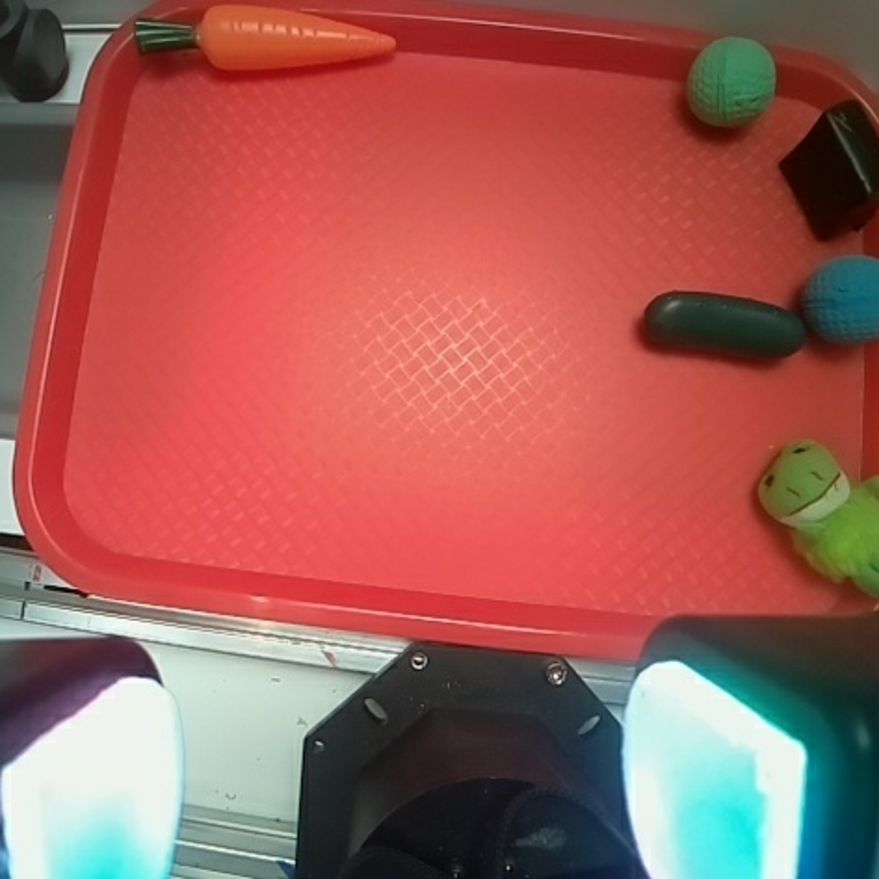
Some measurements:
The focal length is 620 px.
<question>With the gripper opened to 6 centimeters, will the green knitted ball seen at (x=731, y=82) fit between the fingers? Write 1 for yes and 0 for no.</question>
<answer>1</answer>
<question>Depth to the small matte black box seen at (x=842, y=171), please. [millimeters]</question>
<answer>259 millimeters</answer>
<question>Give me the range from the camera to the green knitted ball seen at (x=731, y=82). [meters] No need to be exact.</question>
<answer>0.27 meters</answer>
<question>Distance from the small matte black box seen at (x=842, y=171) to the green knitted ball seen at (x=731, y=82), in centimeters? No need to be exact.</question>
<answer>7 centimeters</answer>
